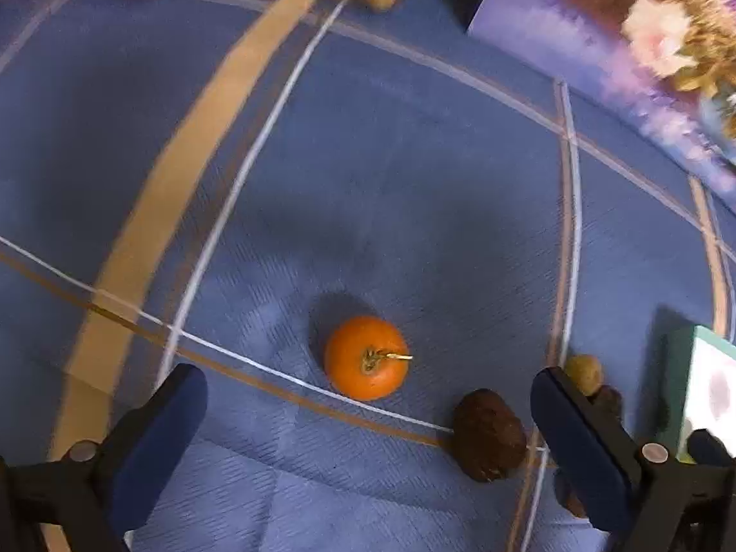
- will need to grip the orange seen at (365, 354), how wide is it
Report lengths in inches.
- 1.3in
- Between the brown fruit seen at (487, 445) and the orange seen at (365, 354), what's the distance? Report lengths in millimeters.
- 69mm
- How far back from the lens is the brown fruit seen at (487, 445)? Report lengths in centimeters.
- 15.2cm
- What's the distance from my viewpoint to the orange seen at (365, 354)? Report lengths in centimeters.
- 15.2cm
